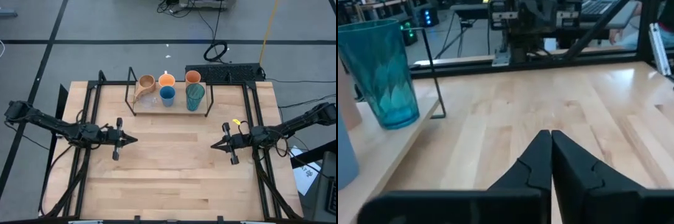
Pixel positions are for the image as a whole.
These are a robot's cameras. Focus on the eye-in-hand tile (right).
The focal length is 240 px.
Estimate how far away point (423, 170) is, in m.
0.357
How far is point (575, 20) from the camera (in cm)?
48.0
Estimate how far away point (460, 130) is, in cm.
44.5
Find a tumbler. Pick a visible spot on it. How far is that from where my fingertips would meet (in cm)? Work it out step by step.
Where the fingertips would meet: pixel (551, 142), depth ≈ 11.0 cm
Tumbler: pixel (375, 73), depth ≈ 33.3 cm
Ahead = object depth − fingertip depth = 33.3 − 11.0 = 22.3 cm
Right of the fingertips ≈ -22.6 cm
Down from the fingertips ≈ -5.8 cm
Total distance = √(ahead² + right² + down²) = √(22.3² + (-22.6)² + (-5.8)²) = 32.3 cm
